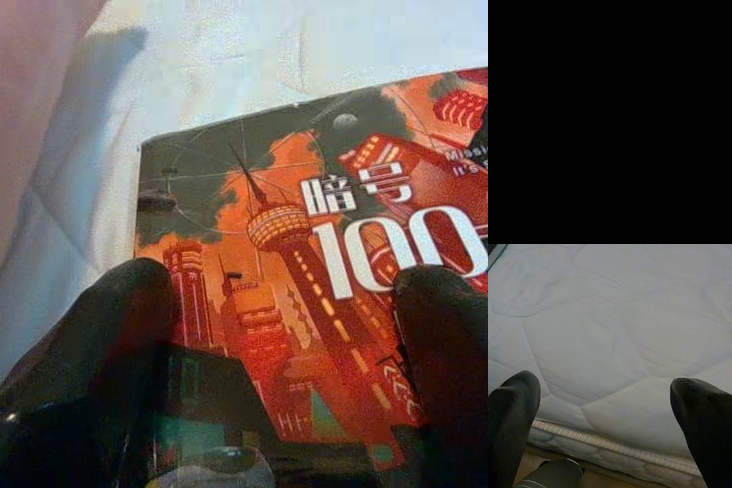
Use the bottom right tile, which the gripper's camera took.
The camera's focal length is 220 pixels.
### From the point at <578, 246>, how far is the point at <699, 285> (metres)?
The distance is about 0.17 metres.

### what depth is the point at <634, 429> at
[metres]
That's 0.24 metres.

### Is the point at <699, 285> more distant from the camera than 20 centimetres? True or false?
true

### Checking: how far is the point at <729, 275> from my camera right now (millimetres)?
That's 303 millimetres.

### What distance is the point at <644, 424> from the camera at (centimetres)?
Somewhere near 24 centimetres.

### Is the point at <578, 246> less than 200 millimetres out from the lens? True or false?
false

